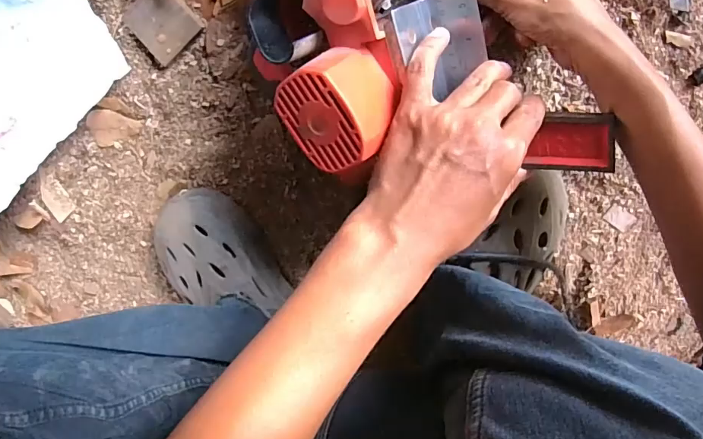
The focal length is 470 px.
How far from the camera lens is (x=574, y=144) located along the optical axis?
0.31 meters

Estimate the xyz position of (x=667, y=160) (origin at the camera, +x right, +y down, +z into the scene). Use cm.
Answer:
(20.7, -4.4, 25.6)

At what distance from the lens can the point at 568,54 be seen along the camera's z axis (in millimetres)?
287

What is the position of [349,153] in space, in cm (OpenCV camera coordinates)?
(-0.1, -4.1, 28.8)

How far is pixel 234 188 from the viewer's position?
1.516ft

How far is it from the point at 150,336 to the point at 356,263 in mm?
186

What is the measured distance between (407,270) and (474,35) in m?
0.17

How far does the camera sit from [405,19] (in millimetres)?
284

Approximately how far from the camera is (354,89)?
276 mm

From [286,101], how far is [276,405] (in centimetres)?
18.3

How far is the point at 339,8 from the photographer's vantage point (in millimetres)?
267

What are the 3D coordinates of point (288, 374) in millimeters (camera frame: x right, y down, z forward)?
(-35, 84, 245)

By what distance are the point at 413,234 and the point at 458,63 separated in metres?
0.14

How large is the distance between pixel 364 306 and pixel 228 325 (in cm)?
18.2

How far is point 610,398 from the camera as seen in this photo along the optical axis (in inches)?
5.60

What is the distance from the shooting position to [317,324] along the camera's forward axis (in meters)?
0.26

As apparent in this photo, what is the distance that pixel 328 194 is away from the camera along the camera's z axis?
44.9cm
